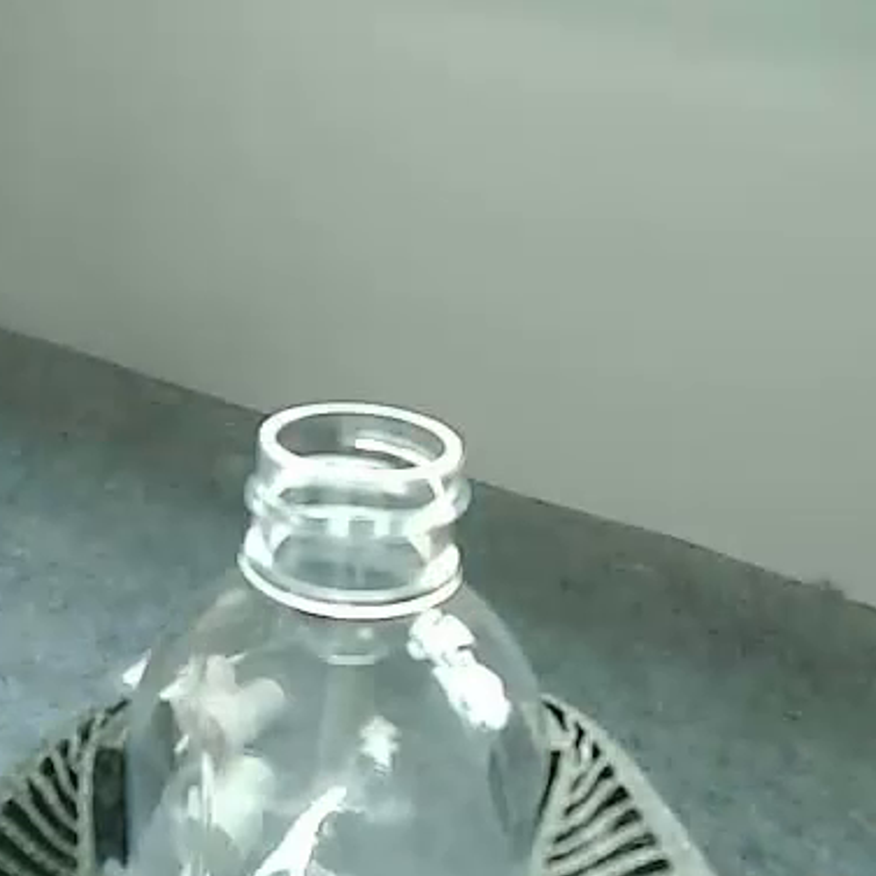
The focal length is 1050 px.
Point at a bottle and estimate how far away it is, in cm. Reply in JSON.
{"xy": [338, 758], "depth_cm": 10.0}
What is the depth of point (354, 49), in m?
0.455
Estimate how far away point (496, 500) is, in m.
0.480
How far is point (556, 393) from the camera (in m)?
0.471
